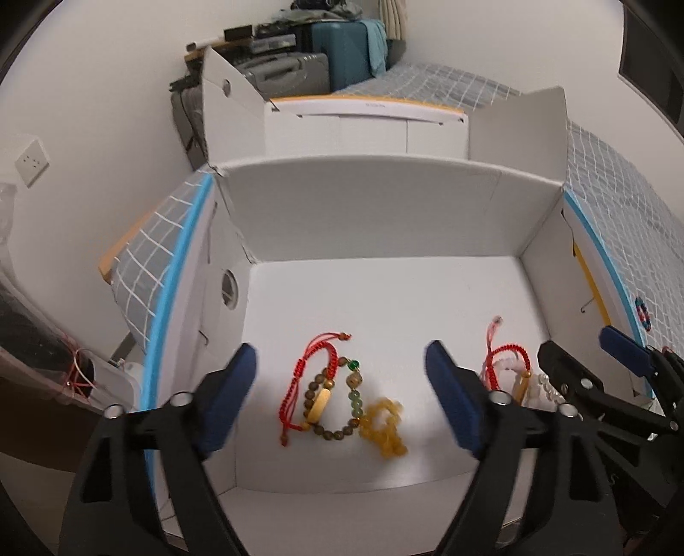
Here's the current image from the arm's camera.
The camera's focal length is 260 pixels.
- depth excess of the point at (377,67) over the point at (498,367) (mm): 582
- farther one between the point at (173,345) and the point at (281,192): point at (281,192)
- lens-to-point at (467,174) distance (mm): 189
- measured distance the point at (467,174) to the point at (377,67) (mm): 977
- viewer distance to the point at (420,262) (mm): 275
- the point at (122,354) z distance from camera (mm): 848
